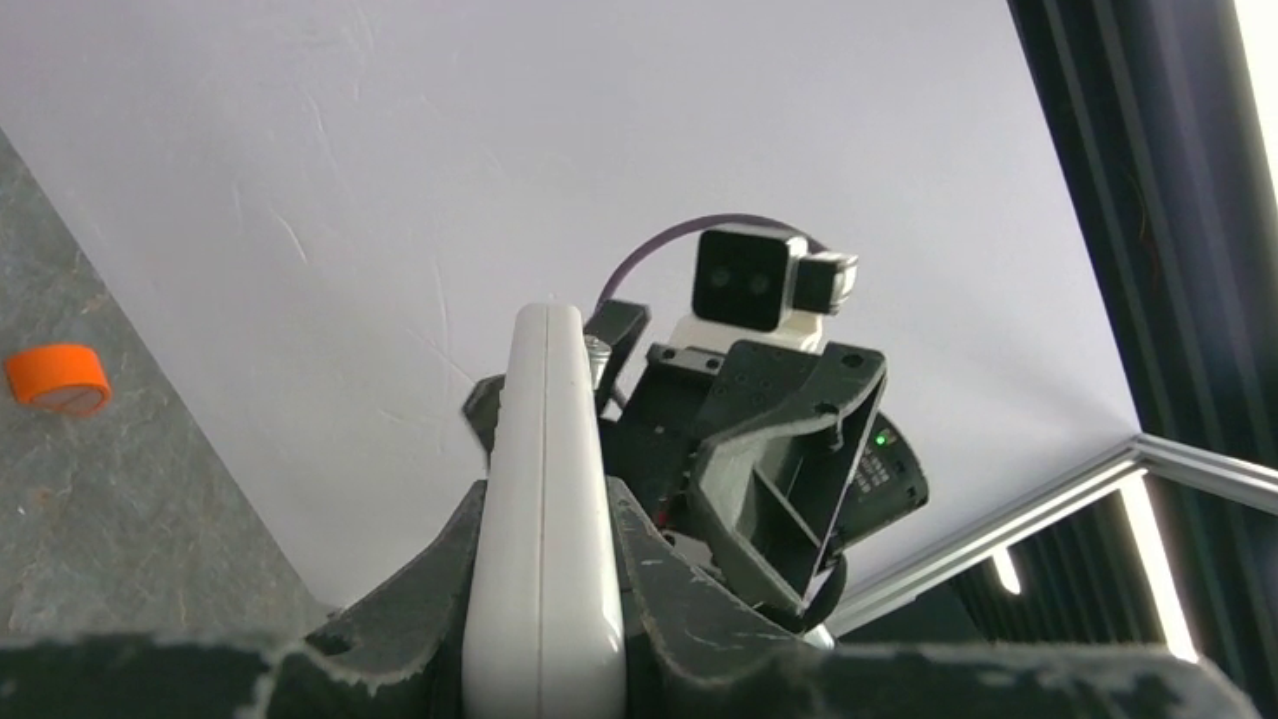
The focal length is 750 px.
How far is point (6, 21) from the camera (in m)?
0.664
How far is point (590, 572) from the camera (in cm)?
8.7
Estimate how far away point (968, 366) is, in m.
0.848
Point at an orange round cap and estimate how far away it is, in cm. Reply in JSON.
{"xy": [54, 373], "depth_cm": 50.0}
